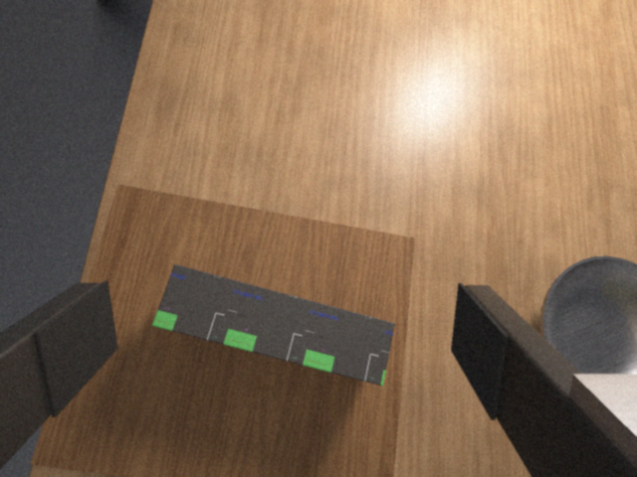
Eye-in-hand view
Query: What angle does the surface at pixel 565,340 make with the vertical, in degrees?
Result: 89 deg
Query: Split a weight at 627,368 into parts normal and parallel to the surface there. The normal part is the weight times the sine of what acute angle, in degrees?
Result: 62 deg
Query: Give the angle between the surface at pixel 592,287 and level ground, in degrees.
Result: 33 deg
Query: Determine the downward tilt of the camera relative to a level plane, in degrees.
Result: 74 deg
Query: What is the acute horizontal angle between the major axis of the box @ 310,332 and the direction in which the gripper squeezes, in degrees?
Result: 14 deg
